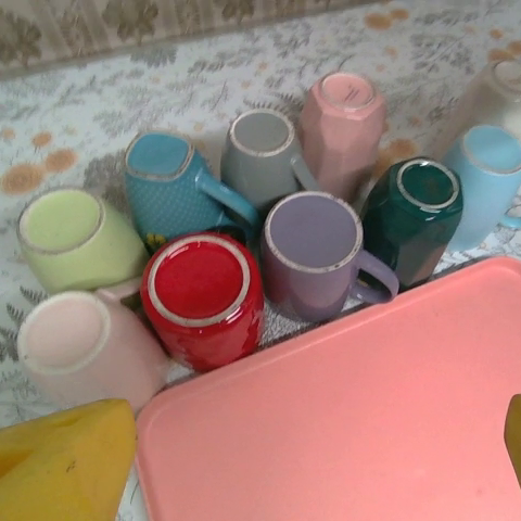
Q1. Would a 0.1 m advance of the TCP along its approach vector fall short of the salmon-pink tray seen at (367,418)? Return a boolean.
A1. true

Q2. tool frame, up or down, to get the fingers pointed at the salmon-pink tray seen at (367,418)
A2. Move the gripper down.

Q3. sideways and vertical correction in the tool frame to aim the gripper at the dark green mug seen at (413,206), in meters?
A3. Move 0.071 m to the right and 0.027 m down.

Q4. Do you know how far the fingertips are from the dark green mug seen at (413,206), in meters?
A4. About 0.237 m straight-line.

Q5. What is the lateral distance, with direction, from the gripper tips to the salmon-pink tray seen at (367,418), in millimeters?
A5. It's 42 mm to the right.

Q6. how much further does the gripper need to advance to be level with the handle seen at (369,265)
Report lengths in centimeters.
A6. About 22.5 cm, forward only.

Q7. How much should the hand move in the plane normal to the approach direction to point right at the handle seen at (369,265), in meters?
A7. The alignment correction needed for the handle seen at (369,265) in gripper coordinates is 0.042 m to the right and 0.075 m down.

